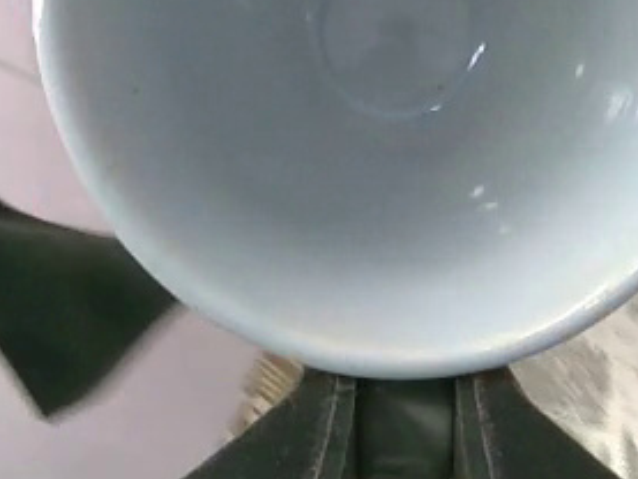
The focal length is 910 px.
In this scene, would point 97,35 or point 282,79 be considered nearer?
point 97,35

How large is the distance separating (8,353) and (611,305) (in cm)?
21.6

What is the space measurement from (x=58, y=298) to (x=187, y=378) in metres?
0.546

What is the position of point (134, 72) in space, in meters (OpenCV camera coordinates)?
(-0.024, -0.022, 0.121)

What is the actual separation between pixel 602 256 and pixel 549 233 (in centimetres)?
1.2

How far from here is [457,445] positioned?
106mm

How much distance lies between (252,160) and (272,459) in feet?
0.186

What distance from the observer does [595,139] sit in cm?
12.8

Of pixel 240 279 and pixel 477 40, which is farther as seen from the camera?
pixel 477 40

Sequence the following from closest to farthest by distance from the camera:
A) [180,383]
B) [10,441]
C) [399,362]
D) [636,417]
[399,362] < [636,417] < [10,441] < [180,383]

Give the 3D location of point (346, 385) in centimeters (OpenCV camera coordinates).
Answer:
(0.4, 1.8, 11.4)

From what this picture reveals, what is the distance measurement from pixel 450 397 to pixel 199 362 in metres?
0.702

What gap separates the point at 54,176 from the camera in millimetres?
738

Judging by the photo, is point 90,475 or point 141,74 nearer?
point 141,74

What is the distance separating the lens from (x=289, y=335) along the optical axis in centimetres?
11.4

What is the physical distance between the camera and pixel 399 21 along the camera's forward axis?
15.9 centimetres

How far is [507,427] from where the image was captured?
0.097 meters

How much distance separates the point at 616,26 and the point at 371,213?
0.046m

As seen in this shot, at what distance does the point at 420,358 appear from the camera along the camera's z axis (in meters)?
0.112

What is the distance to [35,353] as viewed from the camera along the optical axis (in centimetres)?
27.6

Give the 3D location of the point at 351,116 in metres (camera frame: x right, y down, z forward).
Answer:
(0.006, -0.021, 0.158)

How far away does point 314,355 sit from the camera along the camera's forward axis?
0.371 feet

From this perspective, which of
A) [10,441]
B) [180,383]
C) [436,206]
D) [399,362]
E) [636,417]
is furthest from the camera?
[180,383]
